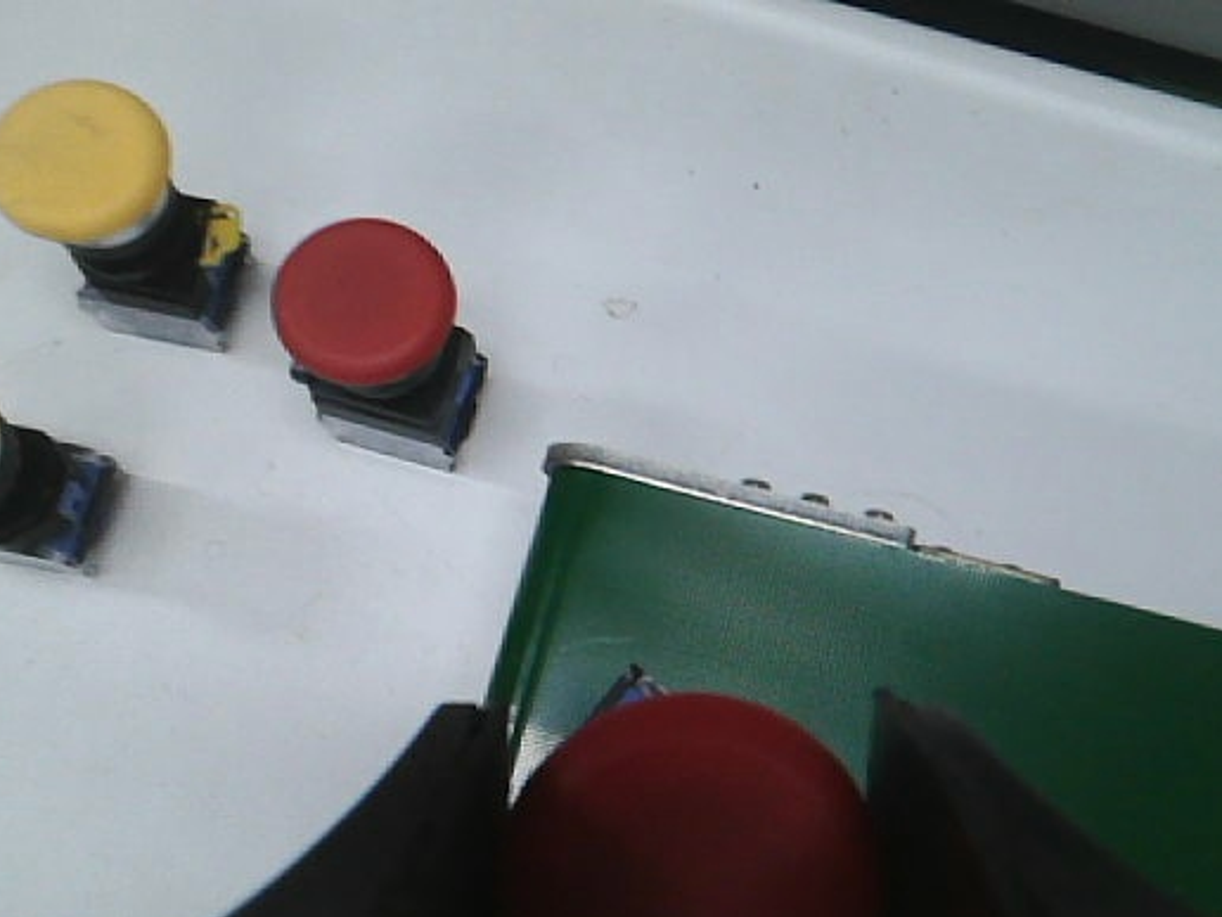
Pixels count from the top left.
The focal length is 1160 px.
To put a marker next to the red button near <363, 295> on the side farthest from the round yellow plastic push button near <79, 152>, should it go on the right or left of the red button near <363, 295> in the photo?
right

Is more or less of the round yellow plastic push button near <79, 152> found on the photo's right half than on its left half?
less

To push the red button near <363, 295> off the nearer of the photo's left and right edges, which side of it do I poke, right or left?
right

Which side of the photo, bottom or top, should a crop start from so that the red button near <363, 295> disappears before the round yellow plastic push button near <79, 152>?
bottom

